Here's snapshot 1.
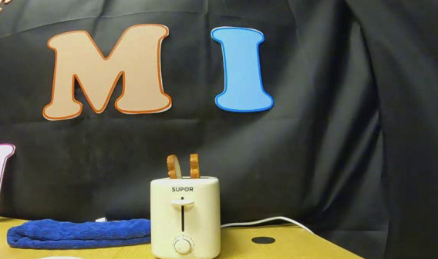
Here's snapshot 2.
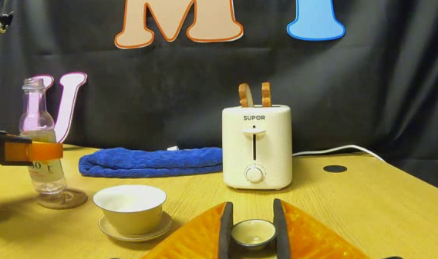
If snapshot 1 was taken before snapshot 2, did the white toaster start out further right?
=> No.
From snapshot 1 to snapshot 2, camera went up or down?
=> Down.
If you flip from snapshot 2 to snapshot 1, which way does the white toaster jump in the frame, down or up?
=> Down.
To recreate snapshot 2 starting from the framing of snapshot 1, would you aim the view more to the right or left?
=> Left.
